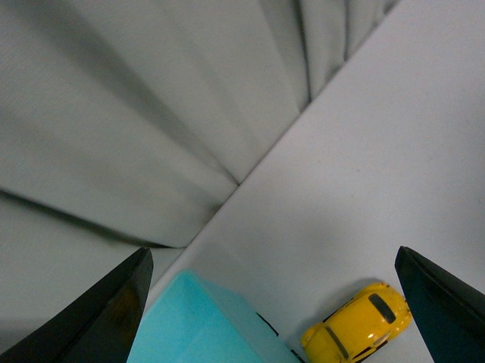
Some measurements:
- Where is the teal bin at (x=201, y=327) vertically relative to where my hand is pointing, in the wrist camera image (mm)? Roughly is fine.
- Down: 246 millimetres
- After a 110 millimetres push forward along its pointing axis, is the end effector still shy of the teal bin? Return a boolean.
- True
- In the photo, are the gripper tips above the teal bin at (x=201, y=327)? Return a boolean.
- True
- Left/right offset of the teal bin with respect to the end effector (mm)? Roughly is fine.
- Left: 56 millimetres
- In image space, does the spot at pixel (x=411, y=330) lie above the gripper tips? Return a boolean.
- False
